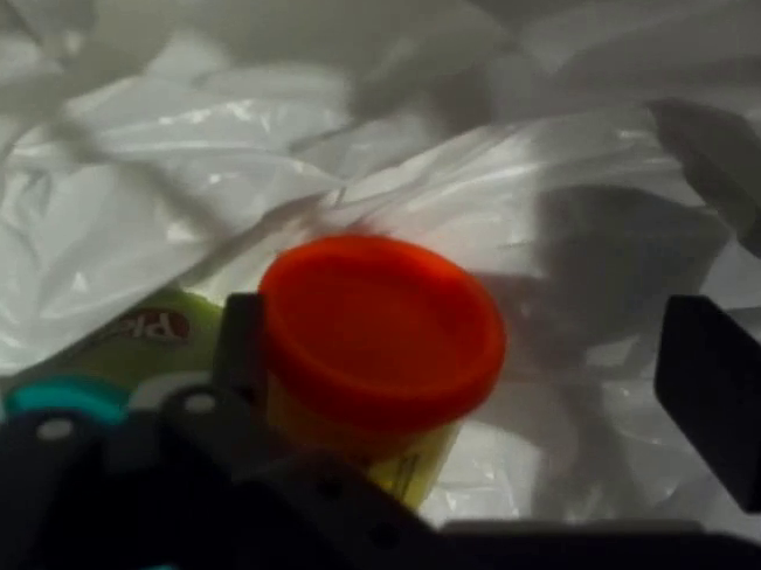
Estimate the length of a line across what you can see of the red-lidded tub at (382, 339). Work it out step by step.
Physical span ≈ 4.7 cm
Edge pixels: (258, 286), (473, 409)
Apparent span = √((473 - 258)² + (409 - 286)²) = 248 px
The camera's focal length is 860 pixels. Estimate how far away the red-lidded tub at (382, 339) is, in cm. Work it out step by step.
Depth = focal length · physical span / apparent span = 860 · 4.7 / 248 = 16.3 cm
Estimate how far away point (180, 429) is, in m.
0.112
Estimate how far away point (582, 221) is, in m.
0.178
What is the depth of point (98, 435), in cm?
11.3
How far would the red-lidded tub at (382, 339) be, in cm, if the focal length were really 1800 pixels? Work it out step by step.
Depth = focal length · physical span / apparent span = 1800 · 4.7 / 248 = 34.1 cm
